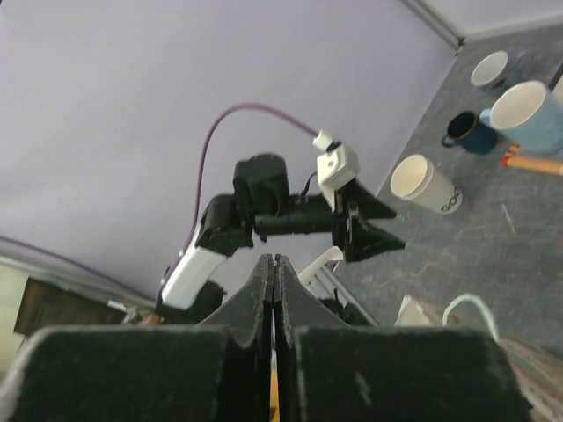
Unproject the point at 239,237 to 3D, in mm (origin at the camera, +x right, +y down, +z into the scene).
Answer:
(-56, 36, 479)

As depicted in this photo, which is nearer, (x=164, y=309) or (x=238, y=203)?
(x=238, y=203)

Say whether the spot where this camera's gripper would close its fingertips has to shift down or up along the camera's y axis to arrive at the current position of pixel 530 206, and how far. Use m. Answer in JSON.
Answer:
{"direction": "up", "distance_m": 0.030}

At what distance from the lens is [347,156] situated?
406 millimetres

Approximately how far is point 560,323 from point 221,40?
2.687 ft

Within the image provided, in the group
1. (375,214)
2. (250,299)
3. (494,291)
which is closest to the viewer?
(250,299)

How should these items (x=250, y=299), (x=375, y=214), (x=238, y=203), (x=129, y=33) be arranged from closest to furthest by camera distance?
(x=250, y=299) < (x=238, y=203) < (x=375, y=214) < (x=129, y=33)

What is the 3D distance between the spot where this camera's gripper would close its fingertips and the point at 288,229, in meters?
0.330

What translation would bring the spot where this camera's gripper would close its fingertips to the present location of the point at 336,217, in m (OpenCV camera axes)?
(0.077, -0.013, 0.308)

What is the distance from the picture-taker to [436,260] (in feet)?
2.256

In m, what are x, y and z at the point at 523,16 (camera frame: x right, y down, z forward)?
(0.529, -0.424, 0.738)

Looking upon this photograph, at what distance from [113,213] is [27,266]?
9.24 inches

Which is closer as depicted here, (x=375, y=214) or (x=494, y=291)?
(x=375, y=214)

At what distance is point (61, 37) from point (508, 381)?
900 millimetres

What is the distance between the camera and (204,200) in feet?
2.927

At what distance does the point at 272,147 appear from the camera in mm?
896

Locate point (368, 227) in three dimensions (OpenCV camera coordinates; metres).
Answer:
(0.116, 0.021, 0.453)

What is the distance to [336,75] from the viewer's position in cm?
88.2

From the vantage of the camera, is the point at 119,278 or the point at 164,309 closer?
the point at 164,309

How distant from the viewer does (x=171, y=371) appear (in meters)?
0.031

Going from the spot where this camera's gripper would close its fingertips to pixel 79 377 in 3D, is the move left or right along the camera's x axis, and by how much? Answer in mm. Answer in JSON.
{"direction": "left", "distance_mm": 16}

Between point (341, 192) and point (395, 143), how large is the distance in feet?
2.033

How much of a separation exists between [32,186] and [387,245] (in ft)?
2.555

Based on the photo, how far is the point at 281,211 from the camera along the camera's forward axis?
0.462m

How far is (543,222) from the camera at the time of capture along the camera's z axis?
543 millimetres

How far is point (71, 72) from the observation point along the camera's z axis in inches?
28.50

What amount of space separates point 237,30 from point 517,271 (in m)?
0.742
